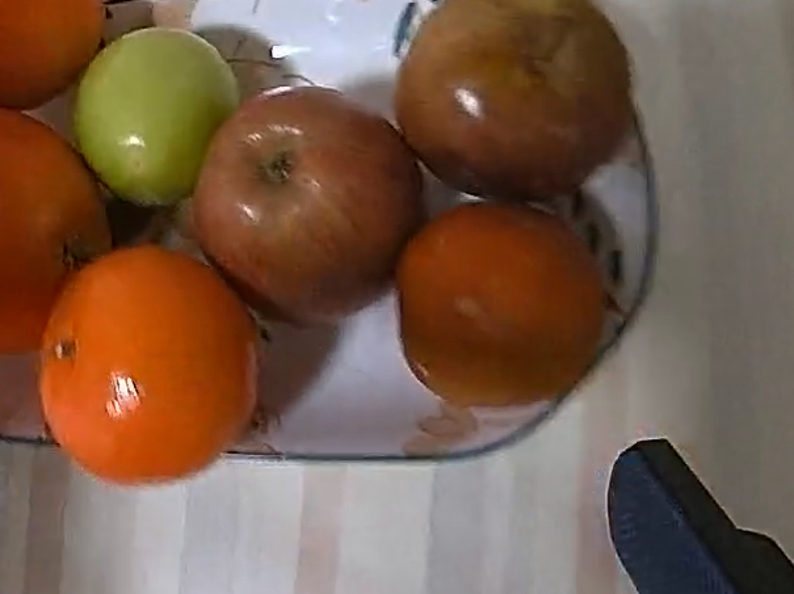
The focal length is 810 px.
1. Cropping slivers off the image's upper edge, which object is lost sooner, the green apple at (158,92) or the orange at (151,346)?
the green apple
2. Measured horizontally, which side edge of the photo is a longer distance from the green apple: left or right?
right
